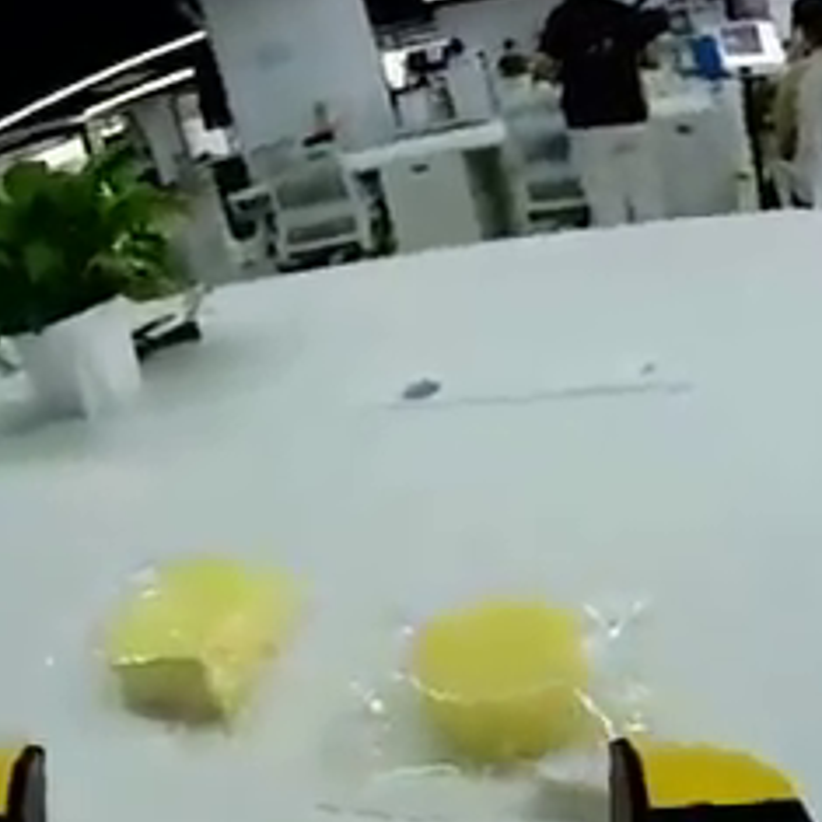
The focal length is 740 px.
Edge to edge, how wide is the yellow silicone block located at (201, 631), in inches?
Probably around 3.6 in.

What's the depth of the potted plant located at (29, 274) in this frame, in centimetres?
Close to 74.8 cm.

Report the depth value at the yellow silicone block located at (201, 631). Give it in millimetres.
Looks like 385 mm.

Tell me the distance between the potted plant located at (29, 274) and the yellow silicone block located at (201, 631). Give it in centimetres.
52.4 cm

